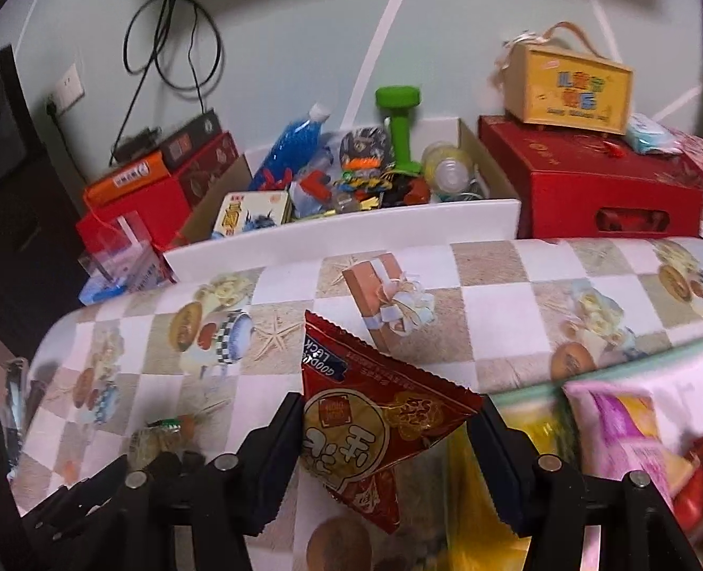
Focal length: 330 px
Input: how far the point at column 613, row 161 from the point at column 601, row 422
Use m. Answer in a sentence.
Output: Between the point at column 613, row 161 and the point at column 601, row 422, the distance is 0.402 m.
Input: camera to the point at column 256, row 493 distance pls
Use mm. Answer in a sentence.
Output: The point at column 256, row 493 appears at a camera distance of 64 mm.
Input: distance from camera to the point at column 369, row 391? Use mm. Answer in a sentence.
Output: Looking through the camera, the point at column 369, row 391 is about 108 mm away.
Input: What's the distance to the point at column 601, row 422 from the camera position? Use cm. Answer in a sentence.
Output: The distance from the camera to the point at column 601, row 422 is 10.9 cm.
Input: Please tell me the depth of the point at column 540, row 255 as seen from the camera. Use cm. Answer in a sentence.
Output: The point at column 540, row 255 lies at roughly 26.4 cm from the camera.
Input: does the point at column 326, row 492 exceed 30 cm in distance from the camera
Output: nope
